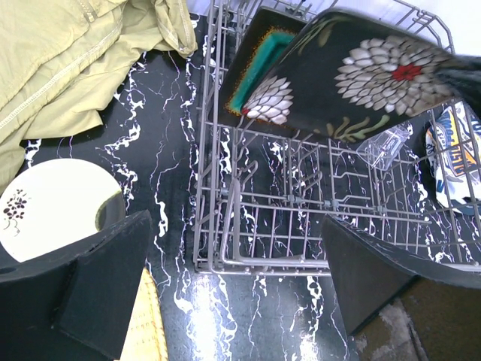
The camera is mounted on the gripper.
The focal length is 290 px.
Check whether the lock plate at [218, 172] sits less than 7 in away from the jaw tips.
This photo doesn't show any lock plate.
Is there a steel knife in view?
No.
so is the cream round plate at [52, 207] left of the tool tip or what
Yes.
